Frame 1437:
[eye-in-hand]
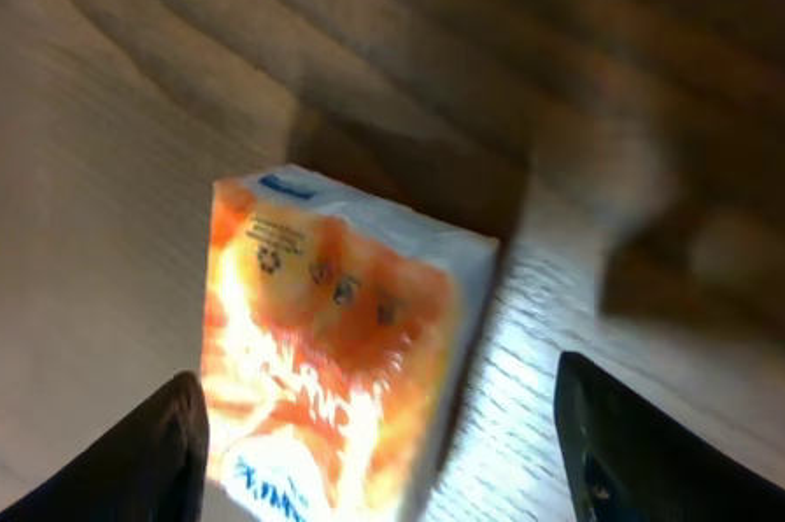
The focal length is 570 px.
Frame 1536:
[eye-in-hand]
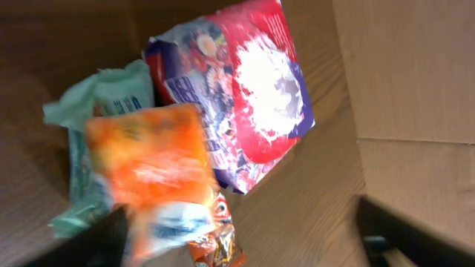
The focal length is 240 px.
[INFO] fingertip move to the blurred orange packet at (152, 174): 42 millimeters left, then 1 millimeter up, then 30 millimeters forward
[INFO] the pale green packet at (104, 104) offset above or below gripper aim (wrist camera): 30 millimeters up
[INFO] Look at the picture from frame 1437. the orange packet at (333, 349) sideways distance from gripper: 5 millimeters left
